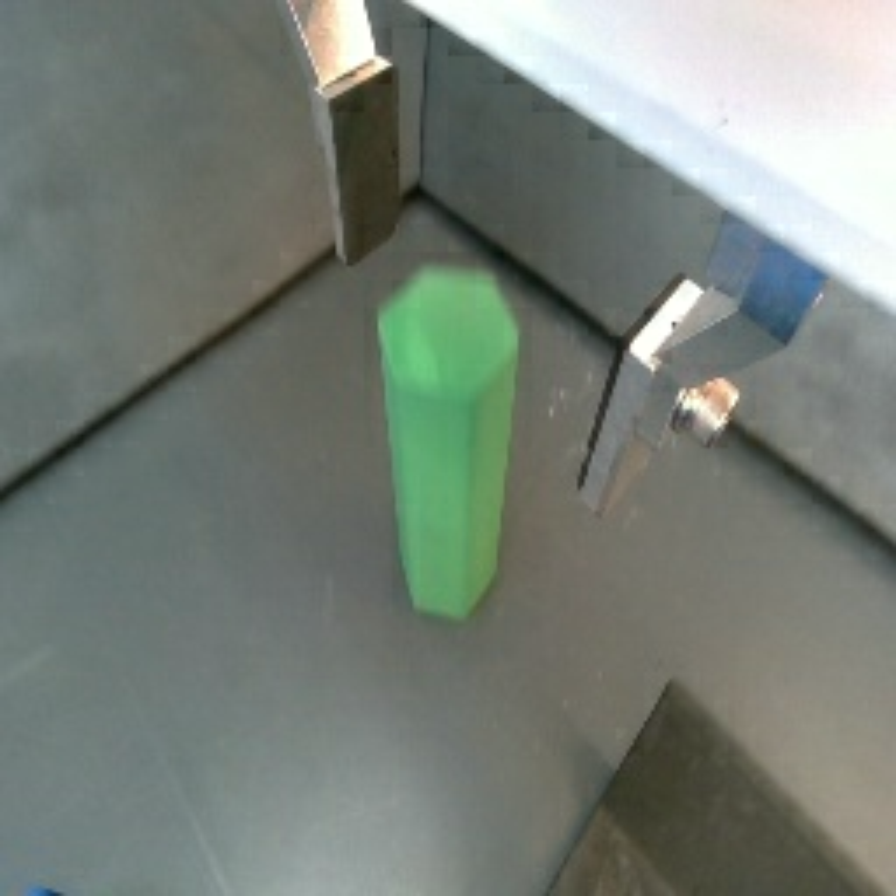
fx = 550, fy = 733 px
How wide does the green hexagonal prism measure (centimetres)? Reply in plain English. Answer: The green hexagonal prism: about 3.7 centimetres.
